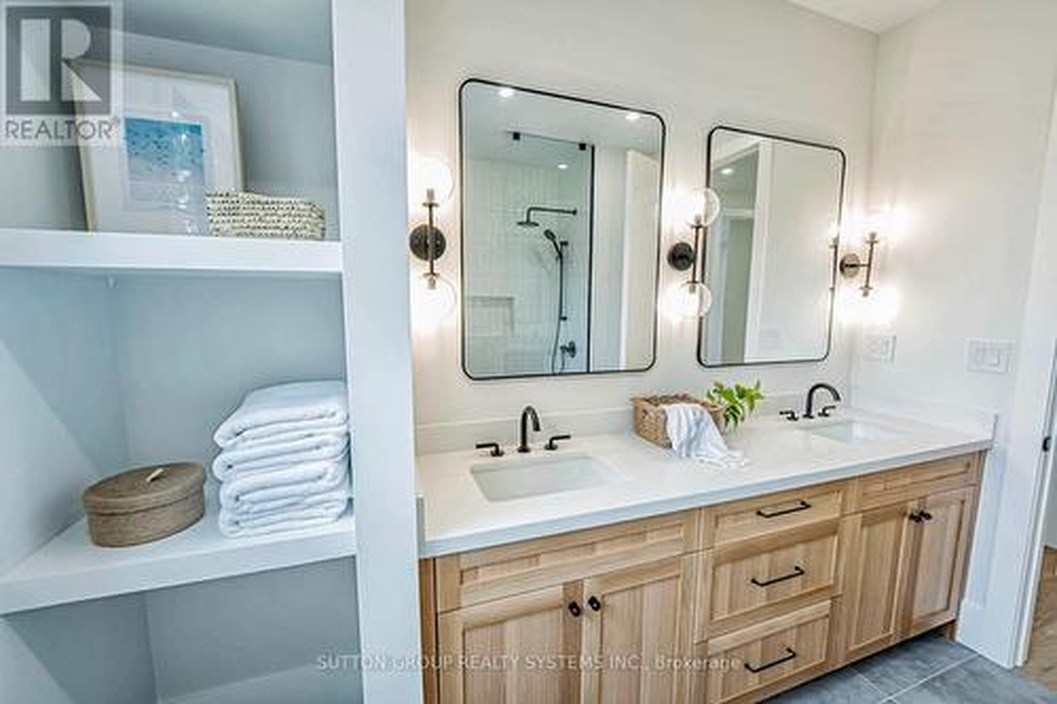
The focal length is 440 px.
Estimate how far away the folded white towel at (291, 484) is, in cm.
84.2
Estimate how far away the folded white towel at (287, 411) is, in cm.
86.0
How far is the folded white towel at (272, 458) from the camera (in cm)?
84.0
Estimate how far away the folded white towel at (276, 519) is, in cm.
84.8
